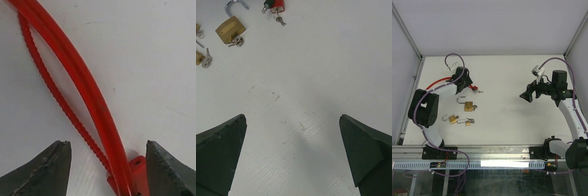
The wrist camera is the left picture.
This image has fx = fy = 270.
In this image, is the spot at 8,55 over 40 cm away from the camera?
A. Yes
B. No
B
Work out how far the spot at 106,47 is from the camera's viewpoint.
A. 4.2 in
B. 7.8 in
B
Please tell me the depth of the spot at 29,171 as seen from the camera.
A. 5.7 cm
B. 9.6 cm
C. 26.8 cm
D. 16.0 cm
B
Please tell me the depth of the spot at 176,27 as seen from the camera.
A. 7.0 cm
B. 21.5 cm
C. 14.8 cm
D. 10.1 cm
B
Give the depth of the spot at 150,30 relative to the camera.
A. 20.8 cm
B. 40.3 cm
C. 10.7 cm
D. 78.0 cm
A
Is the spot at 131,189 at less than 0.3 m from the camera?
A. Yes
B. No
A
